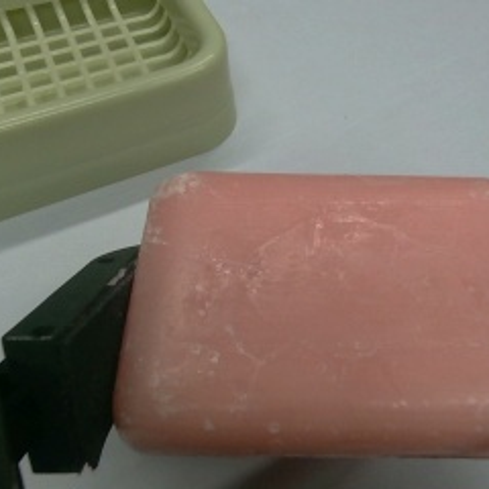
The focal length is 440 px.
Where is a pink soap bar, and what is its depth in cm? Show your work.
Position in the image: (343, 329)
Edge pixels: (346, 456), (351, 177)
Size in pixels = sqrt((351 - 346)**2 + (456 - 177)**2) = 279 px
Physical size ~ 4.9 cm
Depth = focal length * physical size / size in pixels = 440 * 4.9 / 279 = 7.7 cm
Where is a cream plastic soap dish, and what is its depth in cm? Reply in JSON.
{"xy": [45, 60], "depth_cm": 15.7}
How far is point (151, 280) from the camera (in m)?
0.075
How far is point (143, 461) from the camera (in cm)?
10.9
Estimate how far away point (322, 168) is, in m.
0.160
